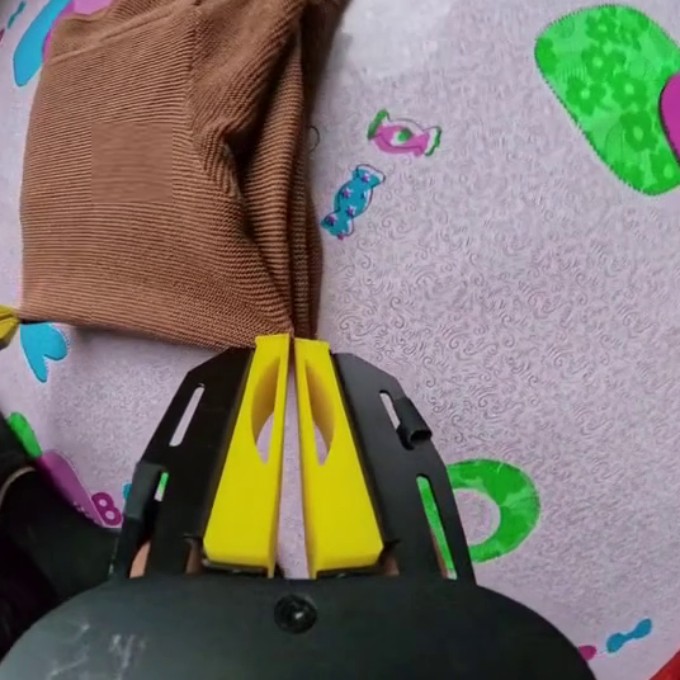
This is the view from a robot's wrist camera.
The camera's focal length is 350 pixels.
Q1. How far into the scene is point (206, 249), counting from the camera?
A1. around 169 mm

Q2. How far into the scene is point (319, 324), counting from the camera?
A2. around 200 mm

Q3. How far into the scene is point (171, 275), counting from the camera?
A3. around 182 mm

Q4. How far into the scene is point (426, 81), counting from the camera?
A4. around 167 mm

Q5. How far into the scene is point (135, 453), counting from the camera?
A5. around 250 mm

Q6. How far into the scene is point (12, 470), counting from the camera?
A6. around 258 mm

